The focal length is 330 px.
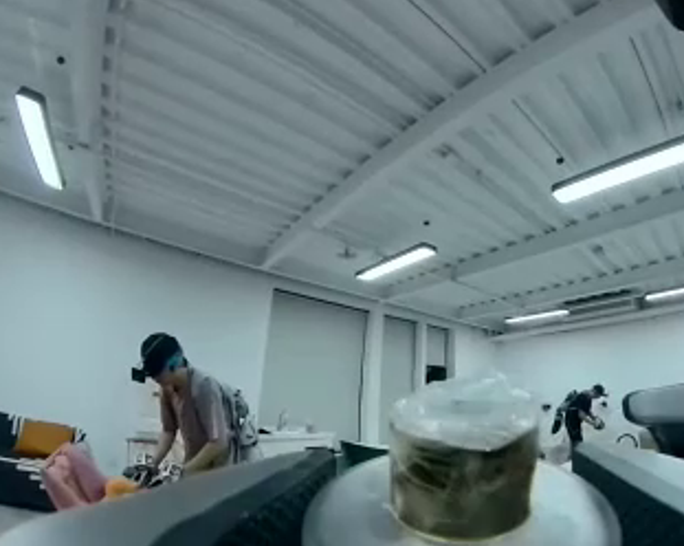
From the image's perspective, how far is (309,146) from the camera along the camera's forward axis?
242.0 cm

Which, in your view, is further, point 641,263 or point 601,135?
point 641,263

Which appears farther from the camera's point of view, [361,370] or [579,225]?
[361,370]

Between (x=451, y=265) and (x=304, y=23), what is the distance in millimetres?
3196

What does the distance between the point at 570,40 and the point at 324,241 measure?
3092 mm

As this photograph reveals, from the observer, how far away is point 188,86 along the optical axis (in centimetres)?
203.9

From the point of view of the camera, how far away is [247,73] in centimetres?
189.0

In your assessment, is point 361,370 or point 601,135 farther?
point 361,370

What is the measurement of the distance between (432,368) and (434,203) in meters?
3.293

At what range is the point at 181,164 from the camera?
2812 mm

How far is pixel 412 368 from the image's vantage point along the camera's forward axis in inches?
213.22

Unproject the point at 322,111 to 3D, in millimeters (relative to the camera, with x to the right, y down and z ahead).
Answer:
(-165, -1013, 2077)

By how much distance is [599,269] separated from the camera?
348.3cm

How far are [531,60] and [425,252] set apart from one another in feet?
6.281

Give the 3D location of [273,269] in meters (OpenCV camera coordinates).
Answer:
(-0.868, -0.044, 4.428)

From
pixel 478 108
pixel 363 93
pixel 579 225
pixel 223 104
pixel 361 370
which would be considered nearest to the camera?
pixel 478 108

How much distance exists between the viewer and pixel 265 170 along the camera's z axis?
2.775 metres

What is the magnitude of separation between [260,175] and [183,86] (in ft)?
3.100

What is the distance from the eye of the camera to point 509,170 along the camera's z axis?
87.37 inches

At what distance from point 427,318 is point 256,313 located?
2.693m

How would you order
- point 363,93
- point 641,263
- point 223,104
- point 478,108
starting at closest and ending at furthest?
1. point 478,108
2. point 363,93
3. point 223,104
4. point 641,263

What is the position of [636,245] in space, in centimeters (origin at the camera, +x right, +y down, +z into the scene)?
(323.2, -38.3, 273.3)

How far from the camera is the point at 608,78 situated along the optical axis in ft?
4.217
